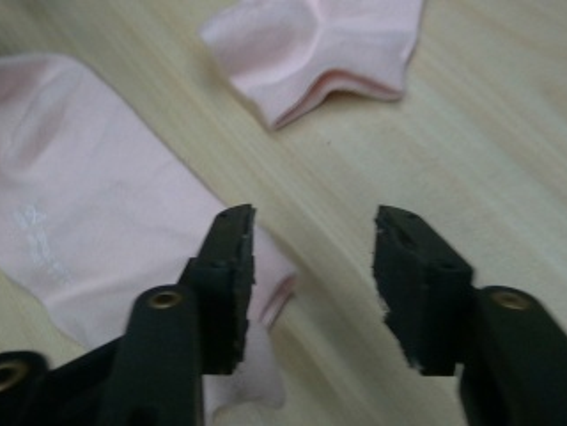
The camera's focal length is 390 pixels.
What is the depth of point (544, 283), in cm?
13.3
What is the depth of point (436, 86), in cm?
15.9
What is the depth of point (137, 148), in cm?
16.6
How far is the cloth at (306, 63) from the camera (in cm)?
16.1
